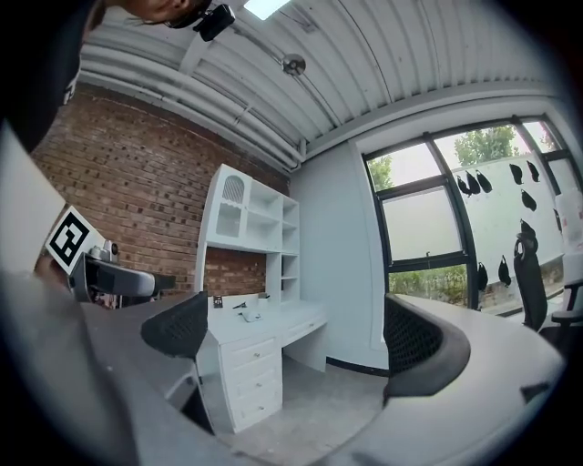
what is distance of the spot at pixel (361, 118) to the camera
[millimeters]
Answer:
1353 mm
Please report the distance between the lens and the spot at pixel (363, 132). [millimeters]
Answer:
1420 mm
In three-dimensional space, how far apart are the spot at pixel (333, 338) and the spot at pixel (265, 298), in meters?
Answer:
0.819 m
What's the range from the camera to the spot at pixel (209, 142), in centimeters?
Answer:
125.5 cm
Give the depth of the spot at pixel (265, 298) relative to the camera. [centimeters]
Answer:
119.0 cm
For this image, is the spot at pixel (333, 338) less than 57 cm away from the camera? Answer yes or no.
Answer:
no
